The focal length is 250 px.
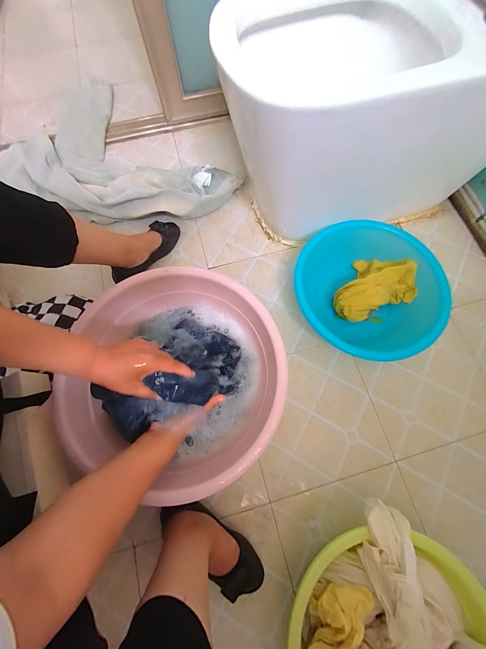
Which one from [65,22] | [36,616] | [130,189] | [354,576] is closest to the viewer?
[36,616]

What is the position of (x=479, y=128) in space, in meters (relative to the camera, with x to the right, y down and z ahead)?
(0.423, -0.351, 0.438)

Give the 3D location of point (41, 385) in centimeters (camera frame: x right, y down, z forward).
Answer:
(-37.8, 11.5, 46.0)

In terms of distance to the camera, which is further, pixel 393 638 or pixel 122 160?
pixel 122 160

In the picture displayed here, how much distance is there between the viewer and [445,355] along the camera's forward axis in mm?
641

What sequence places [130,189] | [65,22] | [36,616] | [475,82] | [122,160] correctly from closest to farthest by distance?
[36,616] < [475,82] < [130,189] < [122,160] < [65,22]

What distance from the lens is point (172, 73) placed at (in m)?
0.760

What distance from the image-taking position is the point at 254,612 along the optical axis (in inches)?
19.70

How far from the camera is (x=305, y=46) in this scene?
57.5cm

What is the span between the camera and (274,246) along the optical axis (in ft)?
2.436

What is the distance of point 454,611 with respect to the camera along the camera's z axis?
1.270 ft

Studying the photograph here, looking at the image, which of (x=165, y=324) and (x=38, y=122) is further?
(x=38, y=122)

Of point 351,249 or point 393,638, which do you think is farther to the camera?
point 351,249

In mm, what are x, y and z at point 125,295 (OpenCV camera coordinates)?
(-245, -61, 512)

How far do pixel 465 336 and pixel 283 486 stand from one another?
0.612 m

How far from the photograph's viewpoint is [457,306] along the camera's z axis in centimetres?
67.9

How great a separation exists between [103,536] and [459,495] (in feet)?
2.329

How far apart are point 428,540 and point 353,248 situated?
638 millimetres

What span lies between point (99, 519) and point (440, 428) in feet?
2.300

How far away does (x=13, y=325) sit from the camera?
0.970 ft

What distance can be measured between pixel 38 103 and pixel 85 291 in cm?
82.6

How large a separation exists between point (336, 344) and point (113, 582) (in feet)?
2.289

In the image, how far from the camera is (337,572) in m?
0.444
